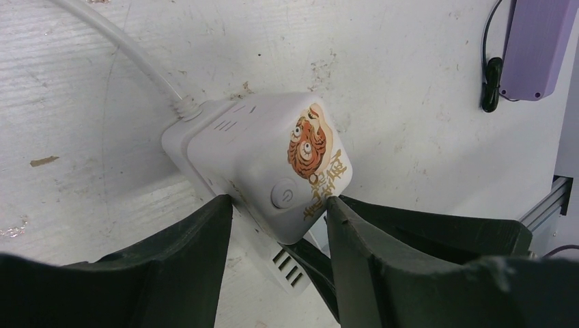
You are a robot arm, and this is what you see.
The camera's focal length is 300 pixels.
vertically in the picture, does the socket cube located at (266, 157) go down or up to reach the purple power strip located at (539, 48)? Up.
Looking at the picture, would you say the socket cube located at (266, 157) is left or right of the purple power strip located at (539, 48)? Left.
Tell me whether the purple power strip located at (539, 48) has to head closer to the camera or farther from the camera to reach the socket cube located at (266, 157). Closer.
